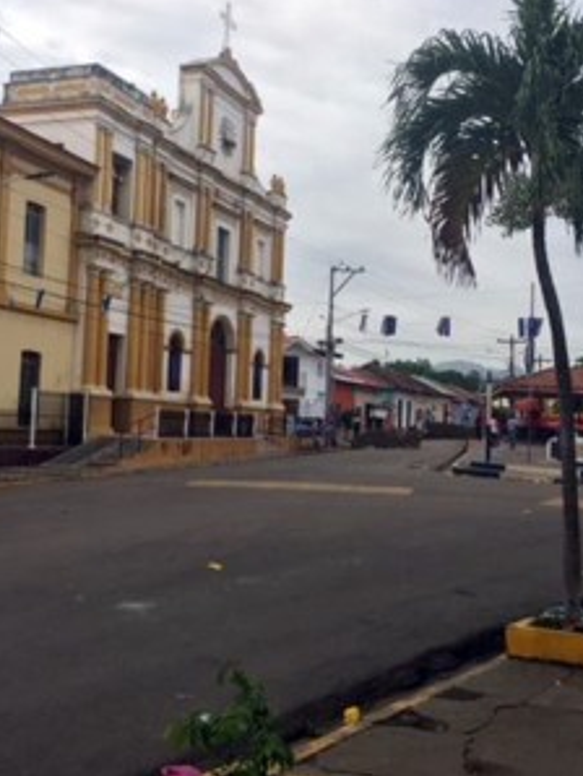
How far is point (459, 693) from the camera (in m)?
7.64
